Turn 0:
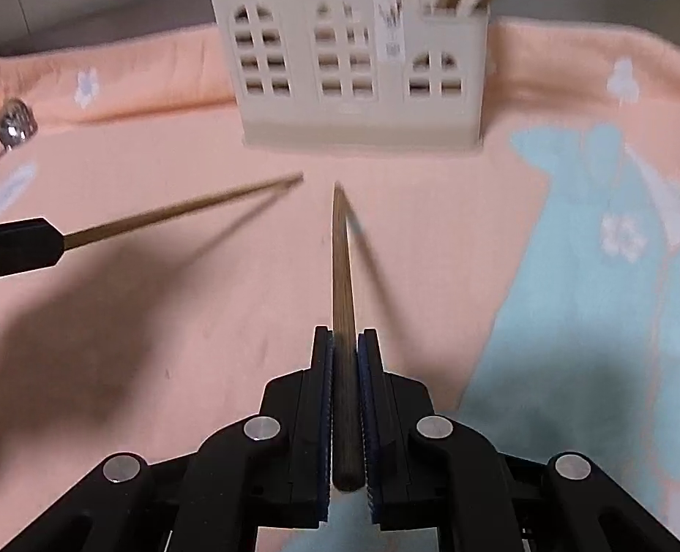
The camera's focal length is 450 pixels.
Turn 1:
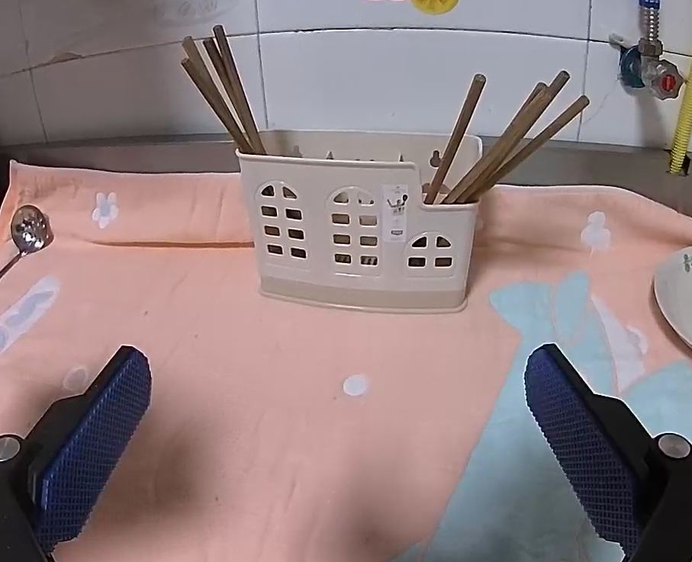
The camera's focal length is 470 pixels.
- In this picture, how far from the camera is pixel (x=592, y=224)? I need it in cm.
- 44.3cm
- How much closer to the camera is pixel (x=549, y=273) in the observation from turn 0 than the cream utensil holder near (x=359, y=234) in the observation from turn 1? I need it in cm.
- 14.4cm
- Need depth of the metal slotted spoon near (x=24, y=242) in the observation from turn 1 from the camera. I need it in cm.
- 50.8cm
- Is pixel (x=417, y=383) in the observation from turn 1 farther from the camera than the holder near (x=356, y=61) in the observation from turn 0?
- yep
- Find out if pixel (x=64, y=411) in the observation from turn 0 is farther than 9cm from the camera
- yep
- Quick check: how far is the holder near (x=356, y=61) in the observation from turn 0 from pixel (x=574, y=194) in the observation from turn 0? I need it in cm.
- 17.4cm
